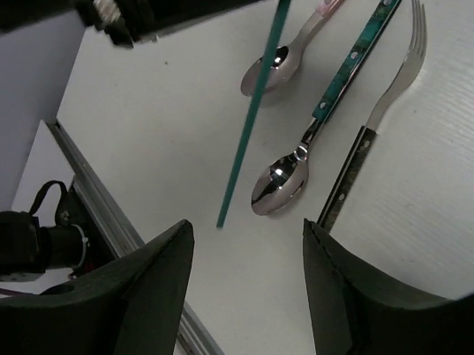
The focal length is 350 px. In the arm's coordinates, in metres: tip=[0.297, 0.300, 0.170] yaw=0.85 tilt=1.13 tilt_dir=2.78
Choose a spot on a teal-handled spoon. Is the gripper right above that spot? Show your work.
Teal-handled spoon: pixel (281, 182)
Where the gripper would land: (370, 231)
Offset right in the picture ≈ -0.068 m
Offset up in the picture ≈ 0.041 m
Picture right, in the arm's axes = (cos(yaw), sin(yaw)) = (cos(0.85), sin(0.85)) = (0.660, 0.751)
Picture up, in the arm's axes = (-sin(yaw), cos(yaw)) = (-0.751, 0.660)
Move = offset right * picture right + offset up * picture up = -0.068 * (0.660, 0.751) + 0.041 * (-0.751, 0.660) = (-0.076, -0.024) m
Target = tip + move = (0.297, 0.300) + (-0.076, -0.024) = (0.221, 0.276) m
Length of the move = sqrt((-0.076)^2 + (-0.024)^2) = 0.080 m
Lined up (within 0.02 m)? 0.080 >= 0.02, so no
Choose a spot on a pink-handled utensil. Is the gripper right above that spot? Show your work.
Pink-handled utensil: pixel (289, 57)
Where the gripper would land: (370, 231)
Offset right in the picture ≈ -0.060 m
Offset up in the picture ≈ 0.155 m
Picture right, in the arm's axes = (cos(yaw), sin(yaw)) = (cos(0.85), sin(0.85)) = (0.660, 0.751)
Picture up, in the arm's axes = (-sin(yaw), cos(yaw)) = (-0.751, 0.660)
Move = offset right * picture right + offset up * picture up = -0.060 * (0.660, 0.751) + 0.155 * (-0.751, 0.660) = (-0.156, 0.057) m
Target = tip + move = (0.297, 0.300) + (-0.156, 0.057) = (0.141, 0.357) m
Length of the move = sqrt((-0.156)^2 + 0.057^2) = 0.166 m
Lined up (within 0.02 m)? 0.166 >= 0.02, so no
